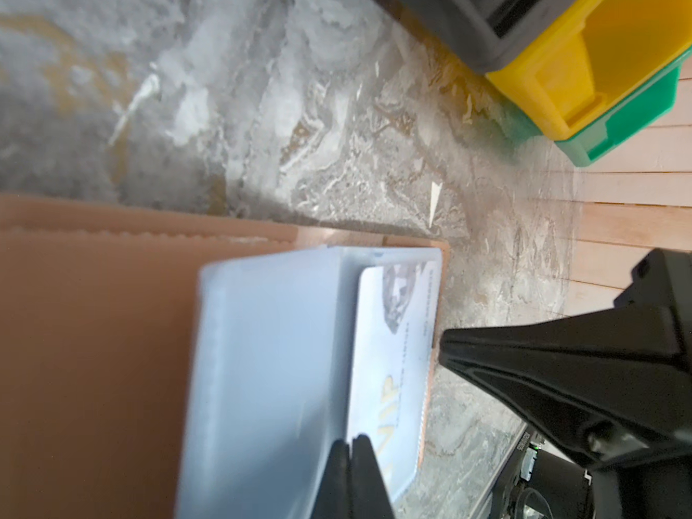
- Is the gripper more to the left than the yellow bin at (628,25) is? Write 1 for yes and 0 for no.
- 1
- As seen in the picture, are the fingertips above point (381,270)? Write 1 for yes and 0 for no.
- 0
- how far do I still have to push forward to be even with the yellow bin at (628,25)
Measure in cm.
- About 14.1 cm
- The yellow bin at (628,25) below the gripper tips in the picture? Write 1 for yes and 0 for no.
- 0
